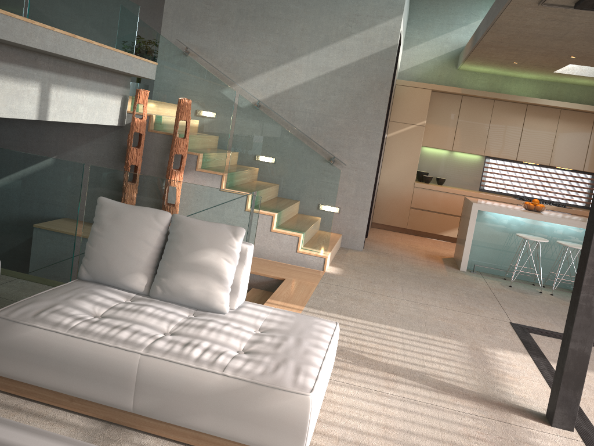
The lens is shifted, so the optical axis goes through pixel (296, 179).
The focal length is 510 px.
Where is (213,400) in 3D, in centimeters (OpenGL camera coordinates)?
(-36, -95, -221)

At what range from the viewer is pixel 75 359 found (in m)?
2.33

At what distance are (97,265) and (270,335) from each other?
1.12 meters

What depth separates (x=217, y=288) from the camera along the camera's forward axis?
2858 millimetres

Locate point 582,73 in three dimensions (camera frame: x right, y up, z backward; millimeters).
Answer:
(4338, 1618, -7799)

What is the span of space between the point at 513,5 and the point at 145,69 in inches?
150

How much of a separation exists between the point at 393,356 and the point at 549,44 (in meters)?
4.50

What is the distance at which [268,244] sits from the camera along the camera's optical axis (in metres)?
5.69

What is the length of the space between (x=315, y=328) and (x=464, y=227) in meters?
4.57

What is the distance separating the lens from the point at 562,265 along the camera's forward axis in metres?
6.58

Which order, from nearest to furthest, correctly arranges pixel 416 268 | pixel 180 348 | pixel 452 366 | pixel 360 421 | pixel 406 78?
pixel 180 348, pixel 360 421, pixel 452 366, pixel 416 268, pixel 406 78

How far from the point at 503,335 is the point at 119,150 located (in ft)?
14.7

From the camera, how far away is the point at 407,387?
3196 mm

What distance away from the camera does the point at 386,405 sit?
2934 millimetres

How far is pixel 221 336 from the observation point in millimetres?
2549

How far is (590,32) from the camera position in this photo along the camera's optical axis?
5384mm

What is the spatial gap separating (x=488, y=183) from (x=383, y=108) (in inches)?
139

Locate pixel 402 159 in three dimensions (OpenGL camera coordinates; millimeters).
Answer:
(1801, 349, -8723)

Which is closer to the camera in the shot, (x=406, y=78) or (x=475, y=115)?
(x=475, y=115)

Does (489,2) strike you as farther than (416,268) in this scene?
Yes

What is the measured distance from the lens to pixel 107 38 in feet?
16.9

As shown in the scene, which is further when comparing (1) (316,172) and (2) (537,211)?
(2) (537,211)

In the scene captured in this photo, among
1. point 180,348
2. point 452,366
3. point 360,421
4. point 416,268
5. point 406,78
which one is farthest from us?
point 406,78
